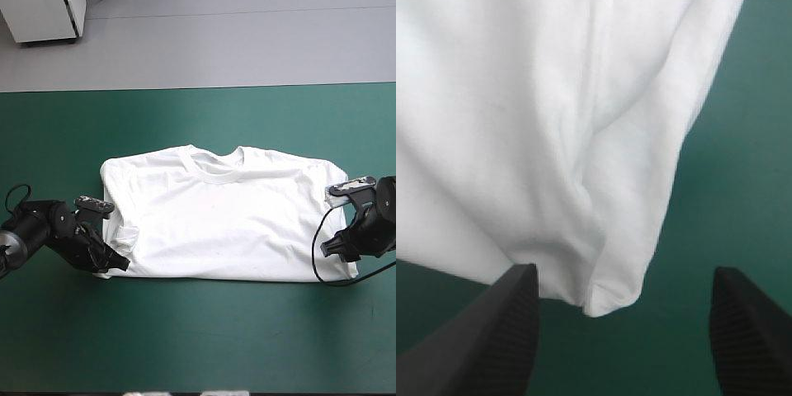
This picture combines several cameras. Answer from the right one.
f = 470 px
How far does the T-shirt located at column 507, row 113 lie from the point of view of this shot?
A: 145 mm
B: 56 mm
C: 91 mm
A
how much behind pixel column 780, row 322 is pixel column 587, row 394
A: 51 mm
B: 108 mm
B
Let me know the depth of pixel column 596, row 325.
A: 57 mm
B: 190 mm
C: 104 mm
B
